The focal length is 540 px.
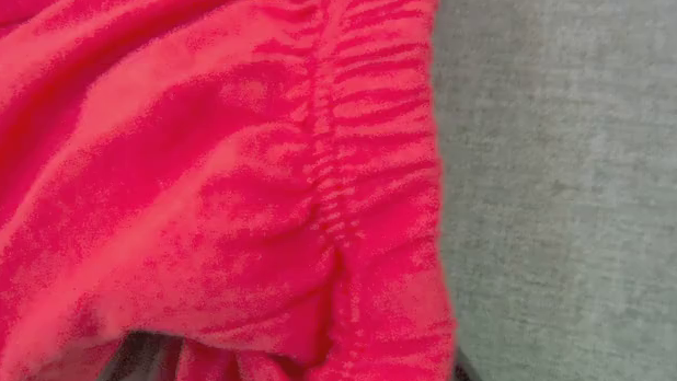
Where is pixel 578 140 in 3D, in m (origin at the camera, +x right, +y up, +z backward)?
(0.047, 0.010, -0.113)

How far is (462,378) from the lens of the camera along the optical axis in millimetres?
87

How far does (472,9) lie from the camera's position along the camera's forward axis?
0.410 feet

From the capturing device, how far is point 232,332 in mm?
84

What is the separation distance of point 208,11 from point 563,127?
0.074 meters

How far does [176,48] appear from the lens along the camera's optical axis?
3.96 inches

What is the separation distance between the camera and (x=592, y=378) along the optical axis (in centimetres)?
10.3

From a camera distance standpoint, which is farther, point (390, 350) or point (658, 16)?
point (658, 16)

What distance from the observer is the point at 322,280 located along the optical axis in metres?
0.086

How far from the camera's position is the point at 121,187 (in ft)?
0.318

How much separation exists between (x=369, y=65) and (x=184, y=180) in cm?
3.7

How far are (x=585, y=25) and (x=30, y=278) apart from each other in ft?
0.403

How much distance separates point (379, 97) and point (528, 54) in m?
0.048

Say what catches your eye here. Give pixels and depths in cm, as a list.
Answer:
- gathered waistband [375,182]: 8.5 cm

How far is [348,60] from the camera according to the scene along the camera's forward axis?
9.1cm

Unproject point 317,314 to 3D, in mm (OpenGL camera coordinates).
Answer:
(-4, -20, -86)

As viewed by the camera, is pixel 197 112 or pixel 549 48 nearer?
pixel 197 112
